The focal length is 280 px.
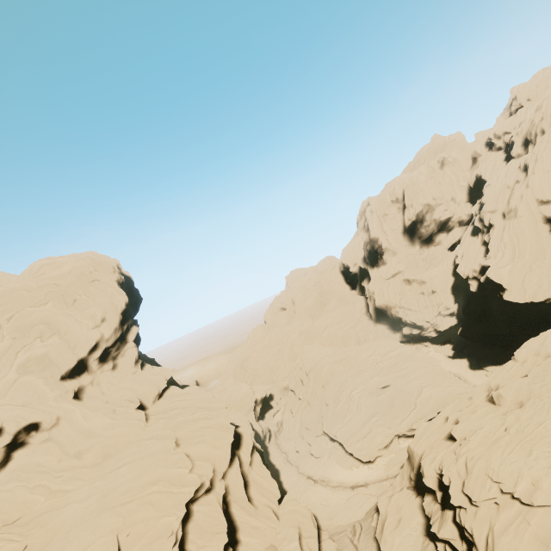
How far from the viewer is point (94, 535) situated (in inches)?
778

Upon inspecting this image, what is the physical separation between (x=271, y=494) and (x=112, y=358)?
2378 centimetres

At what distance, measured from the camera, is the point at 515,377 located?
25.5m

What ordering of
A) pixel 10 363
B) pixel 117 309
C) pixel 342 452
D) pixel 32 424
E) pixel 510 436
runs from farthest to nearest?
1. pixel 342 452
2. pixel 117 309
3. pixel 10 363
4. pixel 32 424
5. pixel 510 436

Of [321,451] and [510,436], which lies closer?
[510,436]

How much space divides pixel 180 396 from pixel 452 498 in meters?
27.8

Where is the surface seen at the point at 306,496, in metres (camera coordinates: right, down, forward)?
(4.25, 30.71, 38.31)

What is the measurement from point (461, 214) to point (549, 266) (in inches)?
1100

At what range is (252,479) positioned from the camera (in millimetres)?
30281

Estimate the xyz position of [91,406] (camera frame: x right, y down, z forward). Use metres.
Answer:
(-18.71, 13.37, 28.05)

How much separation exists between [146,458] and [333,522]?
24226mm

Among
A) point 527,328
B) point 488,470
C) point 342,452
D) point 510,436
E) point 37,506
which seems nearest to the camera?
point 488,470

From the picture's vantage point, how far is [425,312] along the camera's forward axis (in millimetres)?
64500

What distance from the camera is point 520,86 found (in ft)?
219

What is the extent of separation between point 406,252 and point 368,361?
32709mm

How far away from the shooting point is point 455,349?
203 feet

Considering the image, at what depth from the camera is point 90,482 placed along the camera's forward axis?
23.7 meters

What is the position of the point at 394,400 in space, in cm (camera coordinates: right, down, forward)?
(1869, 1964, 4319)

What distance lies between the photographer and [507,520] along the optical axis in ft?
47.7

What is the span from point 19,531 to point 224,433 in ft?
53.9

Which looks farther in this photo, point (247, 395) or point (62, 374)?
point (247, 395)

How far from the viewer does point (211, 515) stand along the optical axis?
23.2m

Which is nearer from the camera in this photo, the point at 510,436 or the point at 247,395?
the point at 510,436
